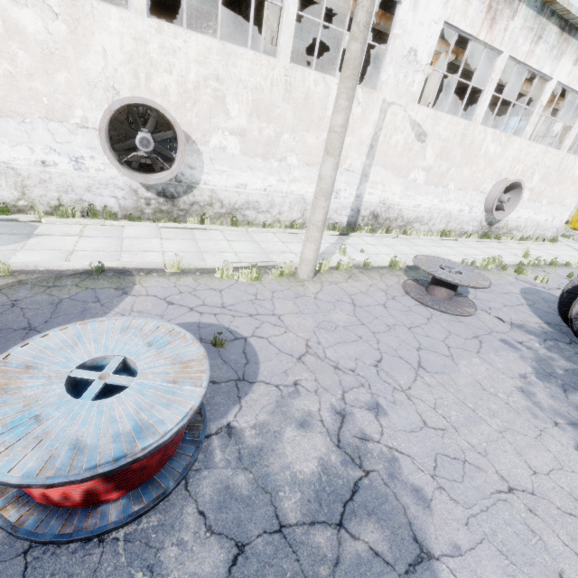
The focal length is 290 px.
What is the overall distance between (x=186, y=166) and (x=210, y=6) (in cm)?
1773

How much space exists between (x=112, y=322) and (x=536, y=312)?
11.0 m

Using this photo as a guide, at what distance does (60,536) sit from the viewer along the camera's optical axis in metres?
2.43

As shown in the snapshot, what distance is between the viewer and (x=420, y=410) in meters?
4.46

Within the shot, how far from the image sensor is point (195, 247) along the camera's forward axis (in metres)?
8.57

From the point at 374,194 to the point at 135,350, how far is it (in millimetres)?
12266

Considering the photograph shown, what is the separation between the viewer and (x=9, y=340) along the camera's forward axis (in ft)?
13.9

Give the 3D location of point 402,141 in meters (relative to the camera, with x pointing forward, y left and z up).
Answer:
(12.26, -4.81, 6.26)

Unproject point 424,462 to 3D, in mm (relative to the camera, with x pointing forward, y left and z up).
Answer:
(3689, -1735, -2219)

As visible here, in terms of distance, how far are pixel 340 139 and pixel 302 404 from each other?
552 cm

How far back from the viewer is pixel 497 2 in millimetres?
10945

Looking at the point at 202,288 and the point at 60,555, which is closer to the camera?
the point at 60,555

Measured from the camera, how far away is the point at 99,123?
7.64 m

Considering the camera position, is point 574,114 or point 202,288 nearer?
point 202,288

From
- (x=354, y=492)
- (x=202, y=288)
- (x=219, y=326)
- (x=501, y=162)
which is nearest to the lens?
(x=354, y=492)

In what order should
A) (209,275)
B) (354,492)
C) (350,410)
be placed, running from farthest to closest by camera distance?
(209,275), (350,410), (354,492)

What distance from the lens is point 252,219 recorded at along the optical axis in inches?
445

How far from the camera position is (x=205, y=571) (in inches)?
96.0

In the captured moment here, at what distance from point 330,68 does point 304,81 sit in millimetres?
21680

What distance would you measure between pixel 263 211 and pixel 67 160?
6.18 m

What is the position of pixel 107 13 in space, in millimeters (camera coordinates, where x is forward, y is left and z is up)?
(7176, 4496, 6851)

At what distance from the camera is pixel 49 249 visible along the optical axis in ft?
22.5

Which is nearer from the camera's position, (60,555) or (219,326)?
(60,555)
